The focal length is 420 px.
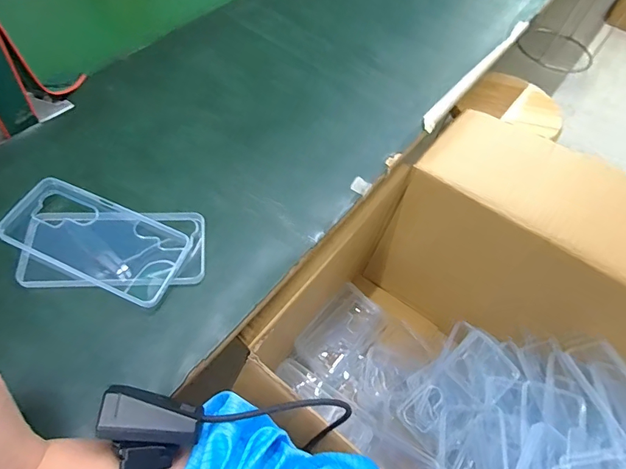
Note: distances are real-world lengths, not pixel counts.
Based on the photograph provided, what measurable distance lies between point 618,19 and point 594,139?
0.851 meters

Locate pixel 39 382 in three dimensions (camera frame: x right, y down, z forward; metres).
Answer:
(-0.228, 0.124, 0.330)

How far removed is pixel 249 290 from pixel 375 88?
378mm

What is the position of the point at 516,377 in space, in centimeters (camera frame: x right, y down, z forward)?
(28.6, 20.6, 65.2)

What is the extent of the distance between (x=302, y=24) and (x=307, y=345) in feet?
1.750

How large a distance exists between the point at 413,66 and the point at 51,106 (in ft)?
1.722

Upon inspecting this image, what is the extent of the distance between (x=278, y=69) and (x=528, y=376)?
56.7 centimetres

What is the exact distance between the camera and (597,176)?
677mm

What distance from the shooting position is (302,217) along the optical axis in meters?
0.475

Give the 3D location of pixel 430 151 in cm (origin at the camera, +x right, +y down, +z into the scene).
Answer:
(17.1, -12.4, 65.9)

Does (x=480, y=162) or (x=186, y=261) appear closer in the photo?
(x=186, y=261)

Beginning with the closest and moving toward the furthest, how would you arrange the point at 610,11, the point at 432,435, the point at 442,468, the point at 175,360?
the point at 175,360 → the point at 442,468 → the point at 432,435 → the point at 610,11

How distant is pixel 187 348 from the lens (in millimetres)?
371

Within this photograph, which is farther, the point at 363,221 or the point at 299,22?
the point at 299,22

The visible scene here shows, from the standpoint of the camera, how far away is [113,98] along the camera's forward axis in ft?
1.690

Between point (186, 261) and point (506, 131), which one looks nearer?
point (186, 261)

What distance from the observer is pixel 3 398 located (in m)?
0.254

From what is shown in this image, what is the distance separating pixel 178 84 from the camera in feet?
1.734

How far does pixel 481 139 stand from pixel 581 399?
38.9 cm

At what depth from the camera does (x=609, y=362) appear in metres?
0.649

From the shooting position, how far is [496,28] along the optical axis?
0.749m

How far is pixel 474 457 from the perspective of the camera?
1.890ft

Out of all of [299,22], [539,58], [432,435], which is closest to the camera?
[432,435]
